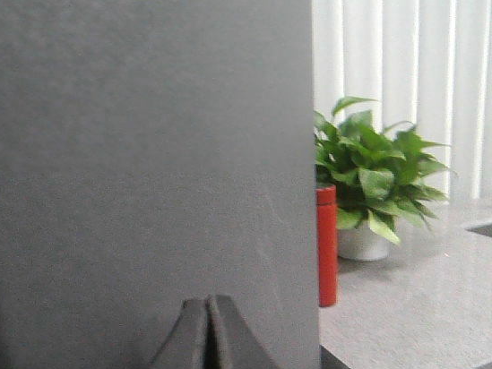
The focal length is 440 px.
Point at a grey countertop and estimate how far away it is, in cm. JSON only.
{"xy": [420, 331], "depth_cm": 74.5}
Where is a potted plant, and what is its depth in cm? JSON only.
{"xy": [375, 174], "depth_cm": 92.7}
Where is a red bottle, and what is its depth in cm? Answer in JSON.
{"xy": [326, 245], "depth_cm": 82.9}
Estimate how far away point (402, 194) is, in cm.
98.9
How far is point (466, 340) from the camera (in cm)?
71.0
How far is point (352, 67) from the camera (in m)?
1.286
